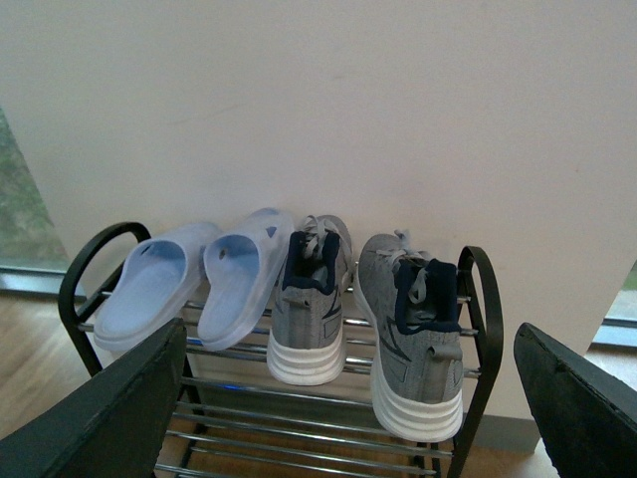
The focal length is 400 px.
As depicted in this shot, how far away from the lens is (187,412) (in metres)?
0.895

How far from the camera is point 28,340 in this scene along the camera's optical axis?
118.3cm

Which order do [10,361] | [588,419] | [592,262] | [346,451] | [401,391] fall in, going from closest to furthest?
[588,419] → [401,391] → [592,262] → [346,451] → [10,361]

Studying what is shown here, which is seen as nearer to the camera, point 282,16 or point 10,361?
point 282,16

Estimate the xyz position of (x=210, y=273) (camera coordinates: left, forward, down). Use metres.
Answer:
(0.133, 0.486, 0.036)

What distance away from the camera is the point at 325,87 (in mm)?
496

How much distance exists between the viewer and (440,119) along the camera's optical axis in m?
0.500

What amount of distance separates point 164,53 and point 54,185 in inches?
11.94

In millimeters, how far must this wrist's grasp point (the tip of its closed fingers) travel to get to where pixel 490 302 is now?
366

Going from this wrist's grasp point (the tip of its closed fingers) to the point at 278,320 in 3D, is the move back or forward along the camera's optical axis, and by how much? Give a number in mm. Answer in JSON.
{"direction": "forward", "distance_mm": 327}

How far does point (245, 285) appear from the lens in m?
0.462

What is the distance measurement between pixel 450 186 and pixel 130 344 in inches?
17.45

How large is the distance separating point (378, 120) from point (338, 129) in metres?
0.053

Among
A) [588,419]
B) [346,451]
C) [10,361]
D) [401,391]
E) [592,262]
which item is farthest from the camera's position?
[10,361]

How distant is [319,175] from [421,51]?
200 millimetres

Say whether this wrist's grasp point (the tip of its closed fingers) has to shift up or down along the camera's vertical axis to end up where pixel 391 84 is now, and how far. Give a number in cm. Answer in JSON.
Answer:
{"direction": "up", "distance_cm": 21.8}

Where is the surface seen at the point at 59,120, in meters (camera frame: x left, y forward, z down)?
(0.379, 0.573, -0.179)

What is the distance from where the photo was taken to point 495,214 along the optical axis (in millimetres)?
552

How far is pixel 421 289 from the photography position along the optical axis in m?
0.383

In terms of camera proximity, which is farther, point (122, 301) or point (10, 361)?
point (10, 361)

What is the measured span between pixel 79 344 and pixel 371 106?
477 millimetres

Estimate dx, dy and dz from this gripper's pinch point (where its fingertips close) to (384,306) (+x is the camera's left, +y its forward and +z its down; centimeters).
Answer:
(-6.0, 30.7, 4.2)

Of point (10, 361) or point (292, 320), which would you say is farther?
point (10, 361)

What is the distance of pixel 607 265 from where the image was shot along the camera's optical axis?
568 mm

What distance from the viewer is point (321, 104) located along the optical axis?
0.508 meters

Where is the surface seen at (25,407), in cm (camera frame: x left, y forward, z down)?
(73.5, 98.3, 41.1)

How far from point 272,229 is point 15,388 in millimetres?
975
